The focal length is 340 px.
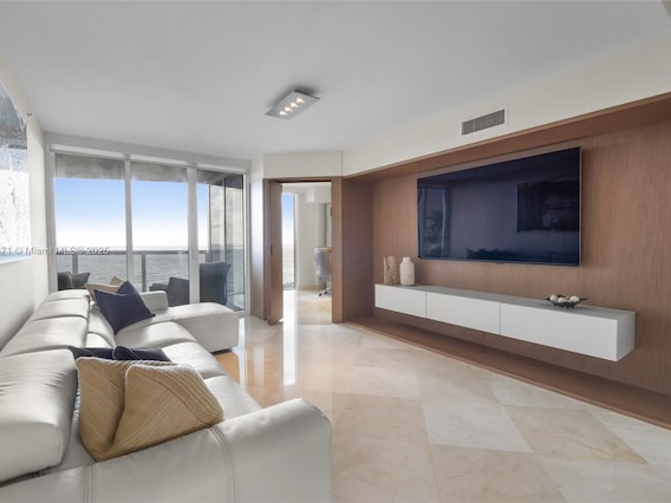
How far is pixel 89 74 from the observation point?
2397 millimetres

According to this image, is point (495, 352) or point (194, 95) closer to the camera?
point (194, 95)

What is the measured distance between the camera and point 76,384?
49.9 inches

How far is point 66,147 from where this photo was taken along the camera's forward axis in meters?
3.78

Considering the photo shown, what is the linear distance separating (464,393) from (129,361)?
2.31 m

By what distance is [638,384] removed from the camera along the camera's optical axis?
8.42 ft

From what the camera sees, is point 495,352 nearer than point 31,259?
No

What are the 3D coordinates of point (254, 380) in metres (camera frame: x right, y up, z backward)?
(-0.68, -1.09, -2.89)

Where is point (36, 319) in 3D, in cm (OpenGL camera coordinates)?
(-185, -42, -211)

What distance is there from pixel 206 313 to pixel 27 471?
274 cm

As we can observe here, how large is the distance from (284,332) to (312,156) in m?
2.34

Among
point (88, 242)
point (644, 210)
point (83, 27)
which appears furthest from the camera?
point (88, 242)

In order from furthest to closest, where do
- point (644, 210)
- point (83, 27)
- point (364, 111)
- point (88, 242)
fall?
point (88, 242)
point (364, 111)
point (644, 210)
point (83, 27)

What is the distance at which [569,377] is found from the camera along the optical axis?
2.78m

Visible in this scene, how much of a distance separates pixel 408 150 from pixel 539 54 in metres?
1.55

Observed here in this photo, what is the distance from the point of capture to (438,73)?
7.93ft

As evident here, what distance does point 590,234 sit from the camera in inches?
109

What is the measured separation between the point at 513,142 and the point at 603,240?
1051mm

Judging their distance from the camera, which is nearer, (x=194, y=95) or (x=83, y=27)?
(x=83, y=27)

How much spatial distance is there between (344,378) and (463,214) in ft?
6.80

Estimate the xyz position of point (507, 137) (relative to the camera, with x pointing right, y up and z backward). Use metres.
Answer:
(1.39, 0.92, -2.77)

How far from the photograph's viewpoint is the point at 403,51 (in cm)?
212

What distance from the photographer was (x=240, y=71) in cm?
235
